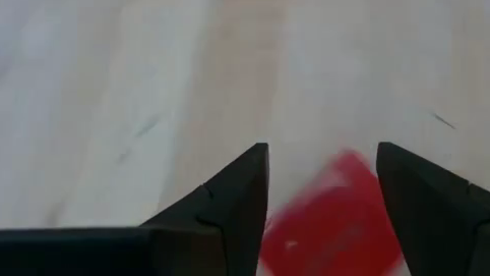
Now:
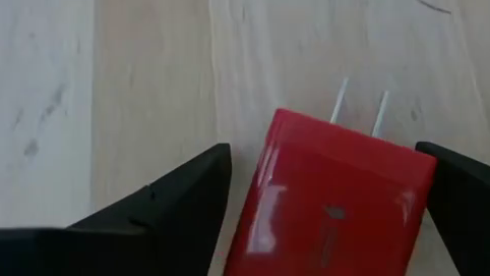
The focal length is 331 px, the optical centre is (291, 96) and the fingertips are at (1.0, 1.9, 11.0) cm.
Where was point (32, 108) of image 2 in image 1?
[133, 124]
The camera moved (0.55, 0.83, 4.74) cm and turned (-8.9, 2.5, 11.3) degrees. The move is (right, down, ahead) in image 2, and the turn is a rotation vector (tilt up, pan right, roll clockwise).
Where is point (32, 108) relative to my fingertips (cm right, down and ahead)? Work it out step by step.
In image 1: (133, 124)
Lens distortion: small
Corrected for the turn = (133, 124) rotated by (8.9, -2.5, -11.3) degrees = (120, 105)
Shift in x = 120 - 32 = 88 px
Pixels from centre = 120 - 291 = -171 px
Depth = (focal length * move right - pixels from centre * move ahead) / shift = (331 * 0.55 - (-171) * 4.74) / 88 = (182.05 - (-810.54)) / 88 = 992.59 / 88 = 11.3 cm
Right of the camera ≈ -9.0 cm
Down from the camera ≈ 0.4 cm
Offset = (right, down, depth) - fingertips = (-9.0, 0.4, 11.3) - (1.0, 1.9, 11.0) = (-10.0, -1.5, 0.3) cm
Between the fingers? no
